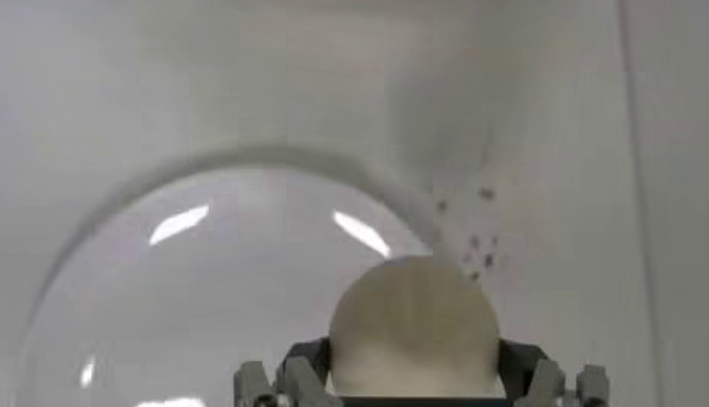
(1) I'd like to know the distance between the plate at x=170, y=346 and point x=162, y=275. Report lengths in inches.
Solution: distance from the plate at x=170, y=346 to point x=162, y=275 is roughly 2.1 inches
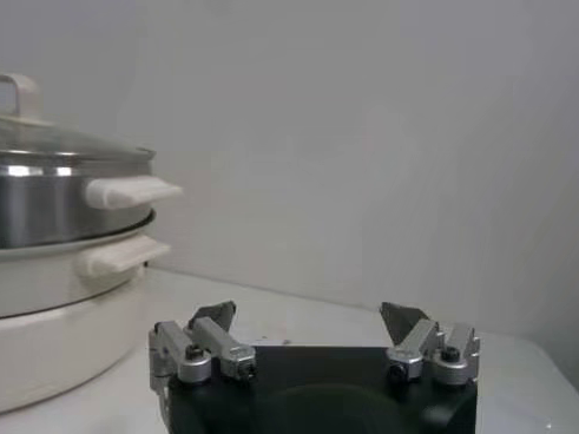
(2) I'd like to know the distance between point x=290, y=296 and the covered steamer at x=15, y=212. Report lengths in inches.
Solution: distance from point x=290, y=296 to the covered steamer at x=15, y=212 is roughly 16.5 inches
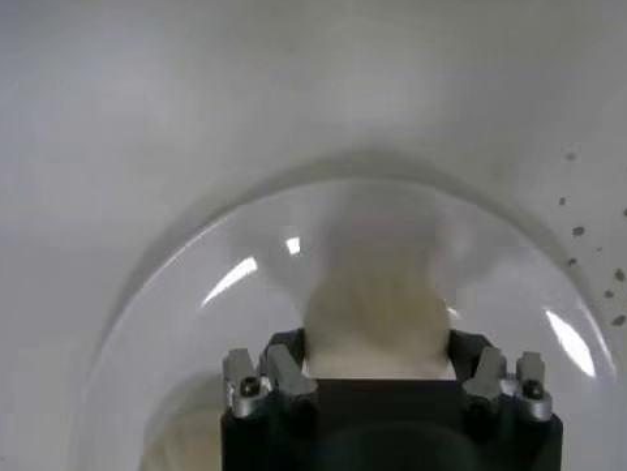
(3) I'd like to know the distance between the plate at x=197, y=335 and point x=626, y=384. Report lengths in inches.
Solution: distance from the plate at x=197, y=335 to point x=626, y=384 is roughly 11.4 inches
